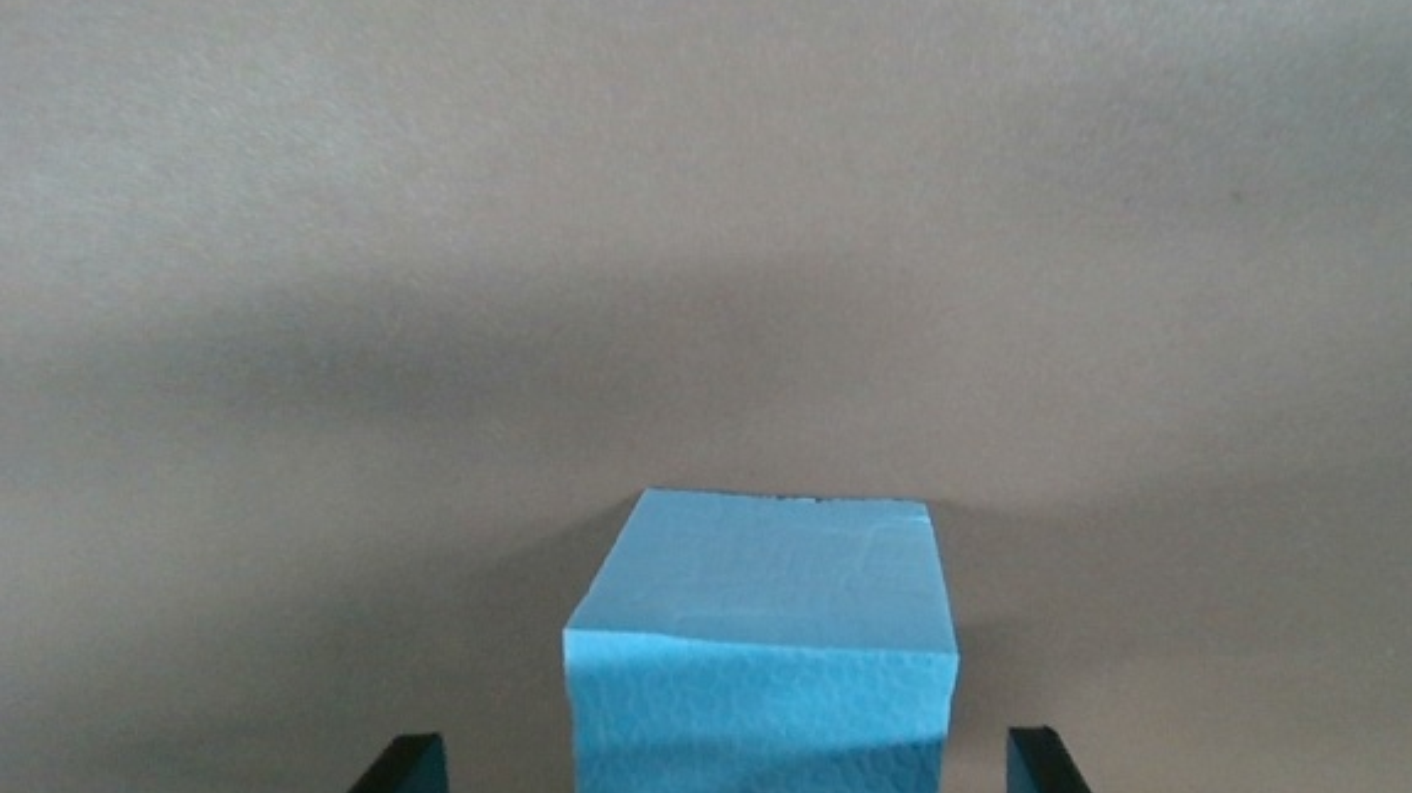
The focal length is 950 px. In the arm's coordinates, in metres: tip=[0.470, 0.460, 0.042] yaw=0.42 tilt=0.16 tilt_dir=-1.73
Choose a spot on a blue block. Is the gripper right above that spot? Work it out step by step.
Blue block: at (755, 725)
Going straight down, the gripper lands at: (729, 749)
Error right in the image ≈ 0.006 m
Error up in the image ≈ 0.017 m
Image right, in the arm's axes = (cos(yaw), sin(yaw)) = (cos(0.42), sin(0.42)) = (0.913, 0.408)
Image up, in the arm's axes = (-sin(yaw), cos(yaw)) = (-0.408, 0.913)
Move = error right · image right + error up · image up = 0.006 · (0.913, 0.408) + 0.017 · (-0.408, 0.913) = (-0.001, 0.018) m
New position = tip + move = (0.470, 0.460) + (-0.001, 0.018) = (0.469, 0.478) m
Distance to move = √((-0.001)² + 0.018²) = 0.018 m
Lined up (within 0.02 m)? 0.018 < 0.02, so yes
